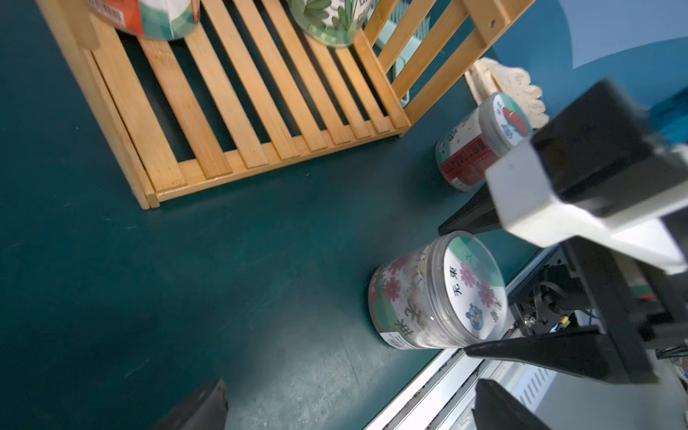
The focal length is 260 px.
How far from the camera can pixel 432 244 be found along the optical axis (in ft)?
0.63

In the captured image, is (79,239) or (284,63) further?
(284,63)

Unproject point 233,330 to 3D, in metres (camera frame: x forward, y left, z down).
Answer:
(0.188, 0.081, 0.080)

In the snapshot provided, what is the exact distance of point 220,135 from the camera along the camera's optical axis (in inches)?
9.08

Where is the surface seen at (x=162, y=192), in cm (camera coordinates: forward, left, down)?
(18.2, 12.2, -1.4)

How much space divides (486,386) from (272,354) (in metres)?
0.16

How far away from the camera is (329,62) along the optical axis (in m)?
0.30

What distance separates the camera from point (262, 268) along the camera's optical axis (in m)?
0.21

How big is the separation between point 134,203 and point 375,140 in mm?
237

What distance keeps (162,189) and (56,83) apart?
0.346 ft

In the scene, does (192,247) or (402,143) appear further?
(402,143)

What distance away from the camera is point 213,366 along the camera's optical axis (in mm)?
176

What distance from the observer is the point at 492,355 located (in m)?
0.17

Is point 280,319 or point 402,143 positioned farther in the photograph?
point 402,143

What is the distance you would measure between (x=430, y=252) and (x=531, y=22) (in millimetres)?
603

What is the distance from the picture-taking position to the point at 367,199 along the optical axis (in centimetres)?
28.2

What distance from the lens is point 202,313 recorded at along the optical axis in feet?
0.60

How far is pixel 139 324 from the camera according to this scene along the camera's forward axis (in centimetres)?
16.7

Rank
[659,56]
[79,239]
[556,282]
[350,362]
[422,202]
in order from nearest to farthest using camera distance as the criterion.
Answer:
[79,239], [350,362], [422,202], [556,282], [659,56]

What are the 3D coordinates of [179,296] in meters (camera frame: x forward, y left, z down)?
(0.182, 0.114, 0.054)

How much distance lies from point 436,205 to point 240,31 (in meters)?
0.27

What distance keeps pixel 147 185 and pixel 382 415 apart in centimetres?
24.7

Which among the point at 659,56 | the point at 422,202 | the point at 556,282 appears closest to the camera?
the point at 422,202
